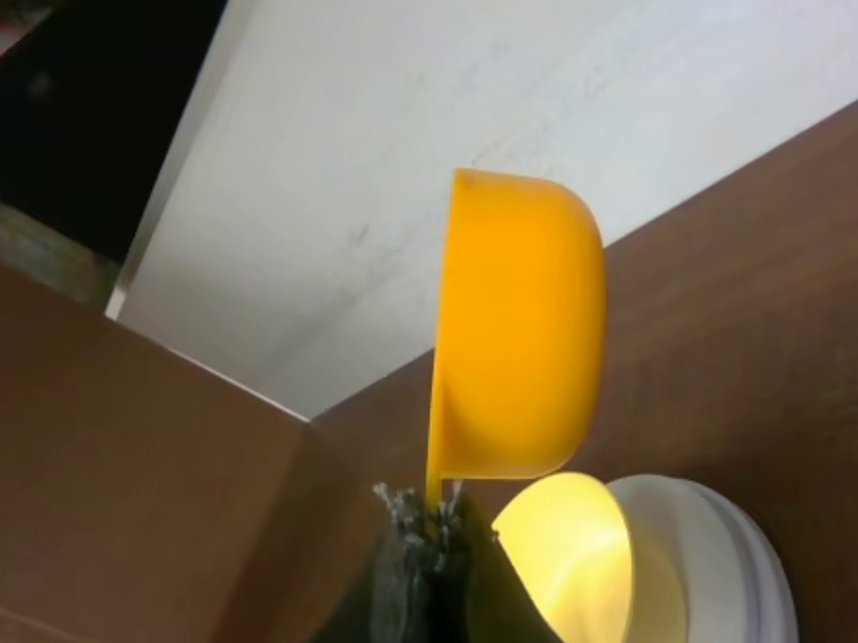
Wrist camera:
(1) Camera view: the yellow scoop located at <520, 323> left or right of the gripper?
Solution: Right
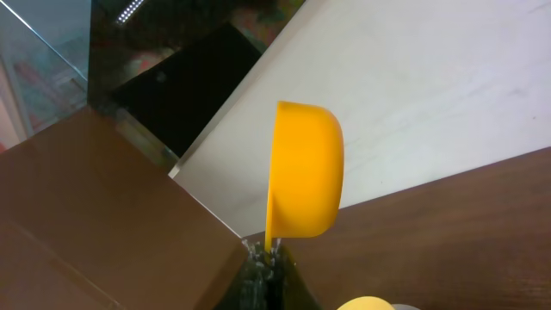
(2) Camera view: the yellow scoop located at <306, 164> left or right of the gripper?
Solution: Right
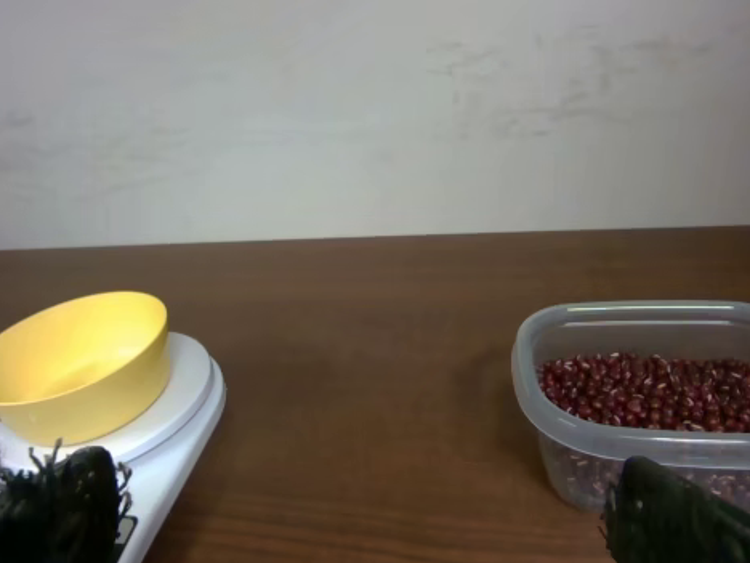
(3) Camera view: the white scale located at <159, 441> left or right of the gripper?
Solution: Left
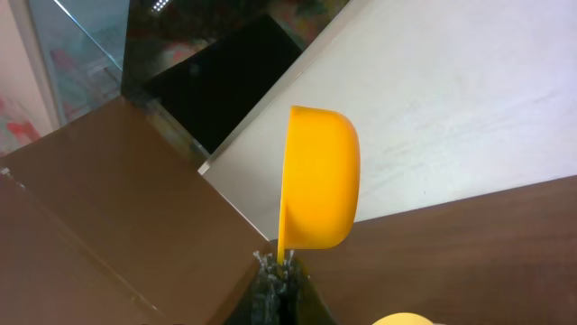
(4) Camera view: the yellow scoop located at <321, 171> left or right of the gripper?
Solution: Right
